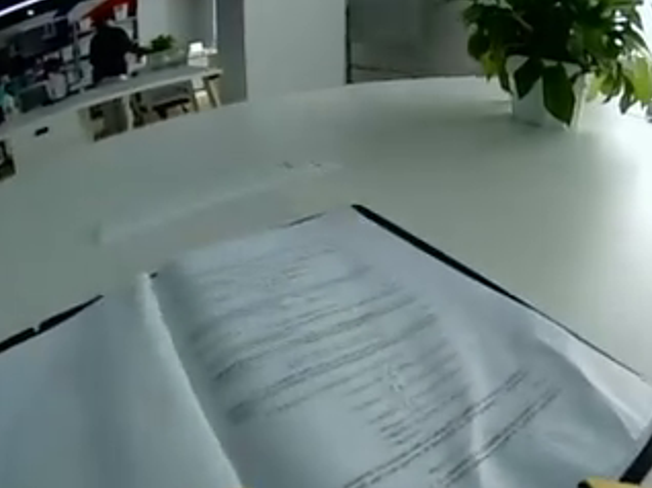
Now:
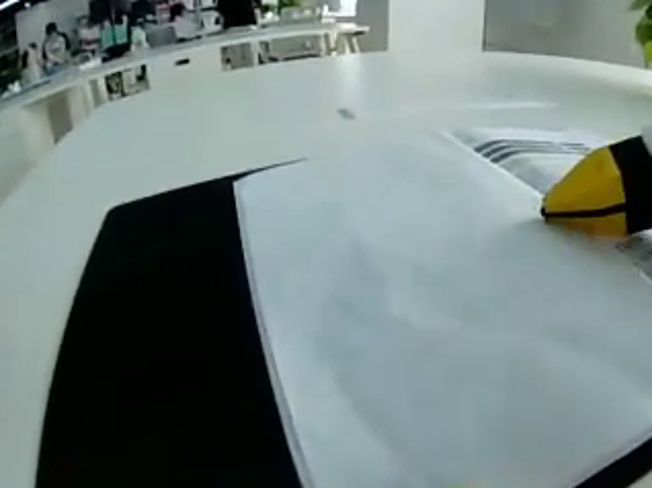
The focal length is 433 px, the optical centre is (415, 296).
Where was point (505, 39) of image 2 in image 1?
[371, 60]
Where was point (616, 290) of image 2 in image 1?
out of view
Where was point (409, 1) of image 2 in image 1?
[266, 34]
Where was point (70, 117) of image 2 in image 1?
out of view
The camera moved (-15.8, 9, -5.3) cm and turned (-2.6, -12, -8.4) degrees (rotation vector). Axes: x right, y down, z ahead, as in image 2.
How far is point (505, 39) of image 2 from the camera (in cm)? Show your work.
Same point in image 1: (371, 60)
Lens distortion: too large to triangulate
Estimated depth ≈ 316.6 cm
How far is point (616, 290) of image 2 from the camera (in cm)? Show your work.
Same point in image 1: out of view, so can't triangulate
Estimated depth ≈ 19.6 cm
